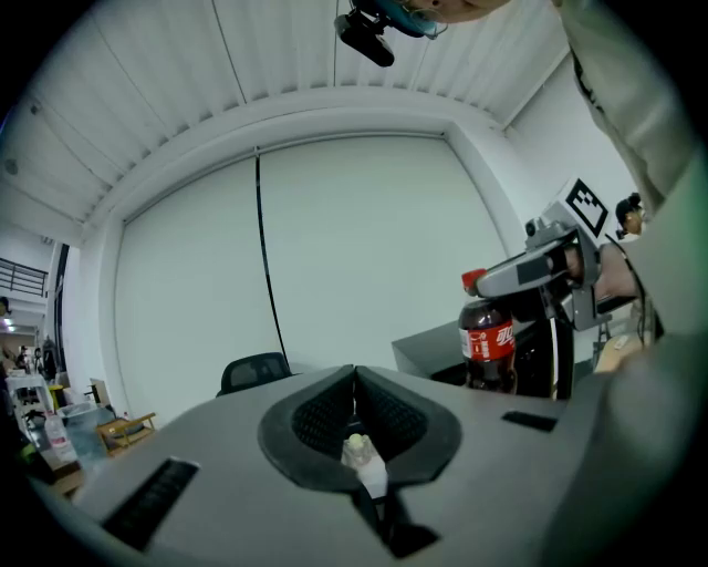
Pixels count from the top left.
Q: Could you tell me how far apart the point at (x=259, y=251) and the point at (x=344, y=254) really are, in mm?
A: approximately 516 millimeters
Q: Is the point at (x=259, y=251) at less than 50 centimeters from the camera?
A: no
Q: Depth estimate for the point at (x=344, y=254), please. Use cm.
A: approximately 95.4 centimeters
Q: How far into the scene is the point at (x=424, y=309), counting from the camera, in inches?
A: approximately 36.9 inches
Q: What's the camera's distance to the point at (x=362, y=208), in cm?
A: approximately 101.4 centimeters
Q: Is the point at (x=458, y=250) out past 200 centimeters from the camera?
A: no
